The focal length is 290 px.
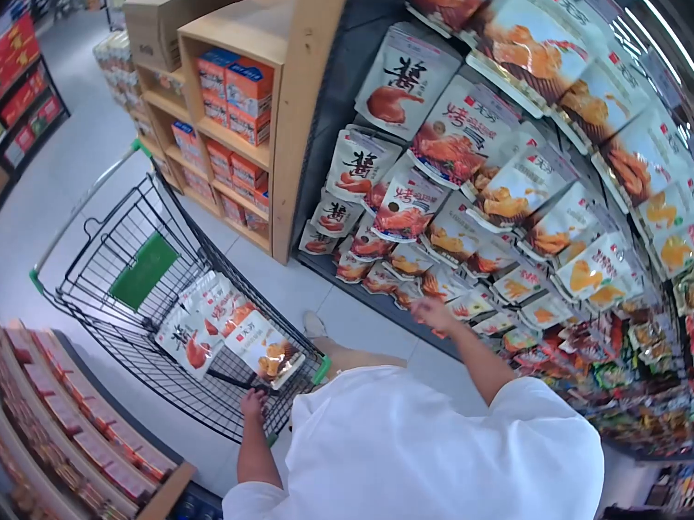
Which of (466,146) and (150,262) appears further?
(150,262)

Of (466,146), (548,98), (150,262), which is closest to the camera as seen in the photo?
(548,98)

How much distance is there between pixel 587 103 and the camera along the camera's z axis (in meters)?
0.342

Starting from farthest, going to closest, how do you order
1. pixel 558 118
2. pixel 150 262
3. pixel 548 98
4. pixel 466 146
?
pixel 150 262 > pixel 466 146 > pixel 558 118 > pixel 548 98

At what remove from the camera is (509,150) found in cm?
51.9

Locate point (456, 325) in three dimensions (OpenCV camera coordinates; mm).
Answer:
(246, 147, 600)

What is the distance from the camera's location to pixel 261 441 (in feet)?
1.738

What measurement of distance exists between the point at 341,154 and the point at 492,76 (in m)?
0.497

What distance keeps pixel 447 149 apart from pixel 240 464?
78.9 centimetres

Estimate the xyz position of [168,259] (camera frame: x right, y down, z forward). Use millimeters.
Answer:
(-603, -4, 828)

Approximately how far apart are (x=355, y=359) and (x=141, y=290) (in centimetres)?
72.5

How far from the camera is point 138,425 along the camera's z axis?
2.937 feet

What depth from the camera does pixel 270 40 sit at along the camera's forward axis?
470 millimetres

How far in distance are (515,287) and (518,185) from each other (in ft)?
1.637

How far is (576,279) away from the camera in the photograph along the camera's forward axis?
607 millimetres

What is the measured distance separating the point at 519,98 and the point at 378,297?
1220mm

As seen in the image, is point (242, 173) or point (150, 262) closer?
point (150, 262)

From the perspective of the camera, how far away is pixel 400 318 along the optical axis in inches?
59.50

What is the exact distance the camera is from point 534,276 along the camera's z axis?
0.826 meters

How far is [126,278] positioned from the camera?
2.246 ft

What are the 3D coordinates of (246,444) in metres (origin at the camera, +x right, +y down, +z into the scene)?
(-0.222, 0.399, 0.498)

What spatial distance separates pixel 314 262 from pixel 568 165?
1.228 m
